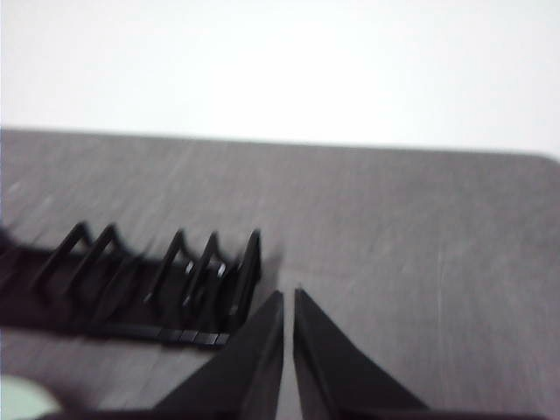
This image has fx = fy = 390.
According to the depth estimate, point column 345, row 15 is 25.3 inches from the camera.
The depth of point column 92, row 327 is 17.2 inches.
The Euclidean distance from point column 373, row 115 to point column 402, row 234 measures 10.6 inches.
